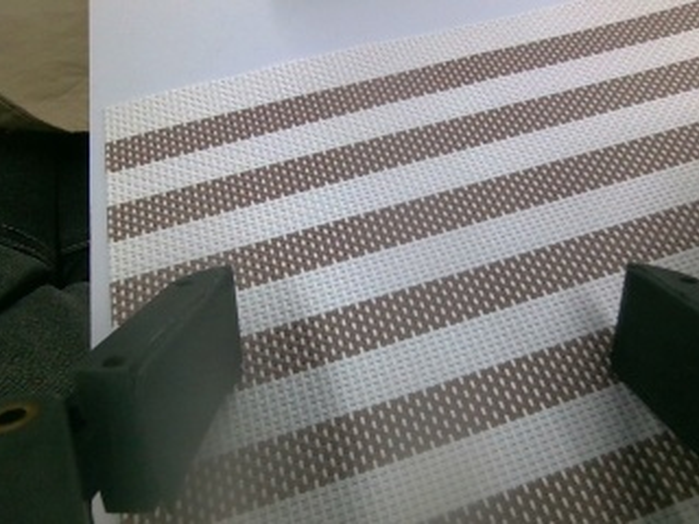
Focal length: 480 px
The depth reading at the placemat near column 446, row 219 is 0.117 metres.
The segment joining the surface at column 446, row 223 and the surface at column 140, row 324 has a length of 0.073 metres.
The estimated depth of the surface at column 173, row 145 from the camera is 0.136 metres.
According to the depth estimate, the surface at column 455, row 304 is 0.107 metres from the camera.
